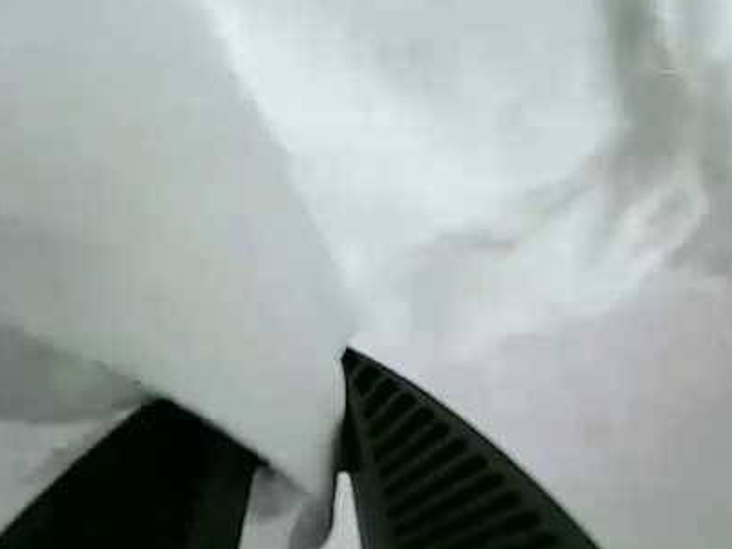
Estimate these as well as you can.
(1) Depth check: is point (85, 520) in front of point (592, 183) from the camera's point of view? Write 1 for yes and 0 for no.
Solution: 1
(2) Depth check: is point (390, 48) in front of point (725, 377) from the camera's point of view? Write 1 for yes and 0 for no.
Solution: 1
(3) How far from the camera would you say point (363, 229) is in cm? Just the number.
Solution: 19.6
(4) What's the length of the vector from point (570, 332) to point (555, 271) in cm? Just the number.
Solution: 1.9
